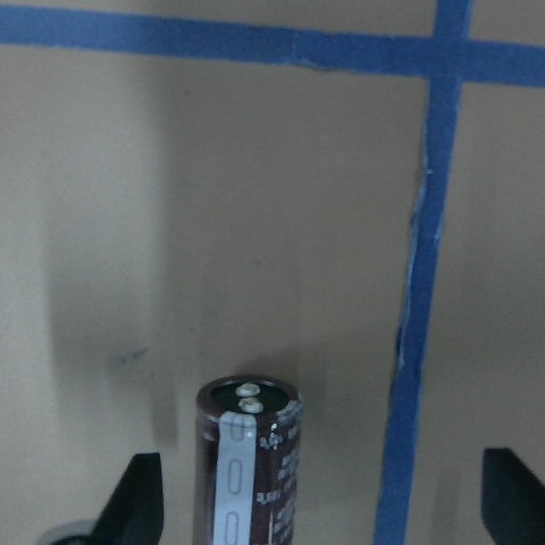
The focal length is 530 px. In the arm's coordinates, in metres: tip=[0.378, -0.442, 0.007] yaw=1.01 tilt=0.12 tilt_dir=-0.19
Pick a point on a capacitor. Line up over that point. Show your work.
Capacitor: pixel (249, 469)
Where the gripper would land: (313, 446)
Error right in the image ~ -0.020 m
Error up in the image ~ 0.012 m, after correcting for the viewing angle (in raw pixels, the point is below the landing spot)
Image right, in the arm's axes = (cos(yaw), sin(yaw)) = (cos(1.01), sin(1.01)) = (0.532, 0.847)
Image up, in the arm's axes = (-sin(yaw), cos(yaw)) = (-0.847, 0.532)
Move = error right * image right + error up * image up = -0.020 * (0.532, 0.847) + 0.012 * (-0.847, 0.532) = (-0.021, -0.011) m
Target = tip + move = (0.378, -0.442) + (-0.021, -0.011) = (0.357, -0.453) m
Distance to move = sqrt((-0.021)**2 + (-0.011)**2) = 0.024 m
Lined up before moving (within 0.02 m)? 0.024 >= 0.02, so no
